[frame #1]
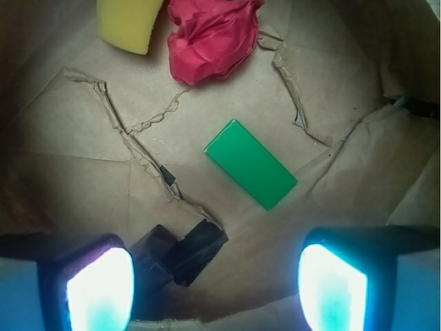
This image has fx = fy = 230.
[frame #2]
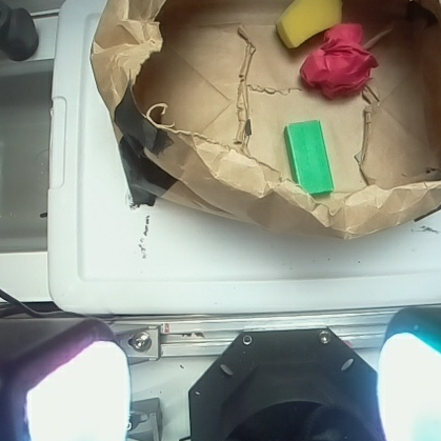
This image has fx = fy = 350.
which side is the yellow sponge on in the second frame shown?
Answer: Right
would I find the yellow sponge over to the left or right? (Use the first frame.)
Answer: Left
